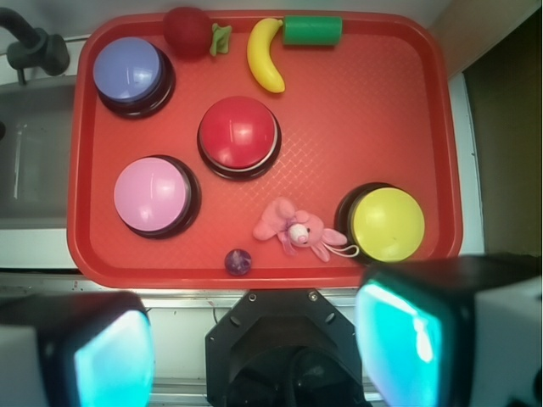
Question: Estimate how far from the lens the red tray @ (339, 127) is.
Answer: 11.9 in

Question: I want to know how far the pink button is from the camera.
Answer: 10.1 in

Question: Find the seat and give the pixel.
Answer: seat not found

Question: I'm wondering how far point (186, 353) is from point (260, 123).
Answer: 9.5 in

